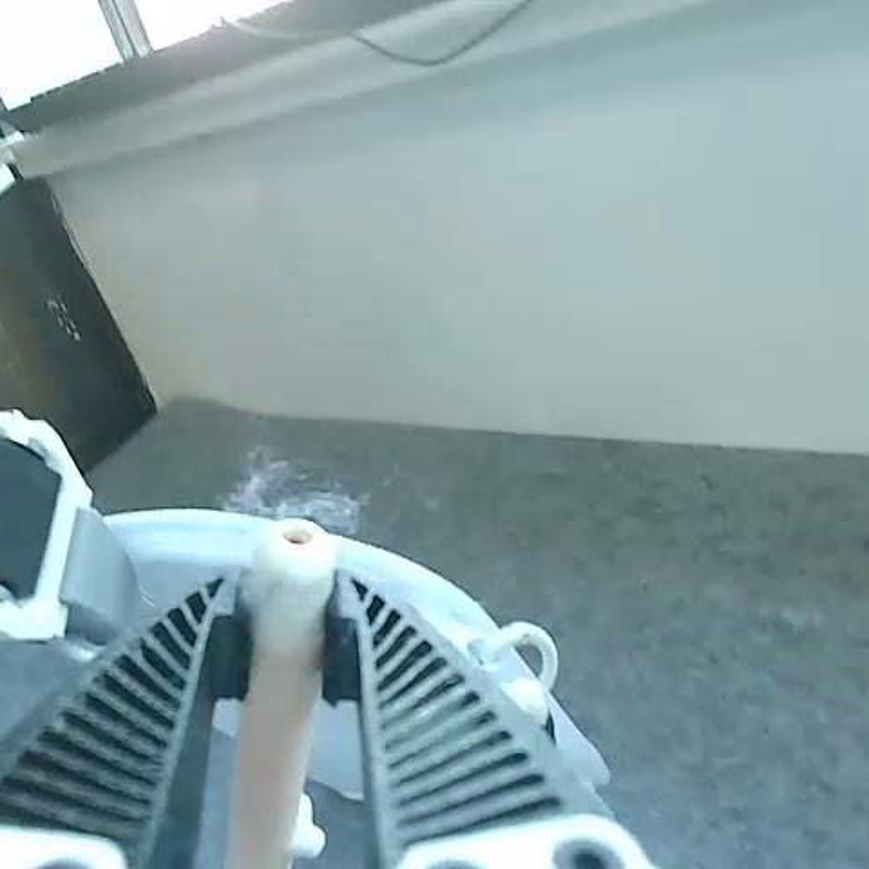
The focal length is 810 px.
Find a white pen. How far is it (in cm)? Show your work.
Pixel: (281, 625)
Edge pixels: (249, 692), (317, 700)
Apparent size = √((317 − 249)² + (700 − 692)²) = 68 px
Real size ≈ 1.1 cm
Distance from the camera = focal length × real size / apparent size = 810 × 1.1 / 68 = 13.1 cm
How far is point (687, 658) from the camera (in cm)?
37.5
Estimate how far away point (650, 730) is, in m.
0.352
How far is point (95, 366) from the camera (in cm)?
68.9
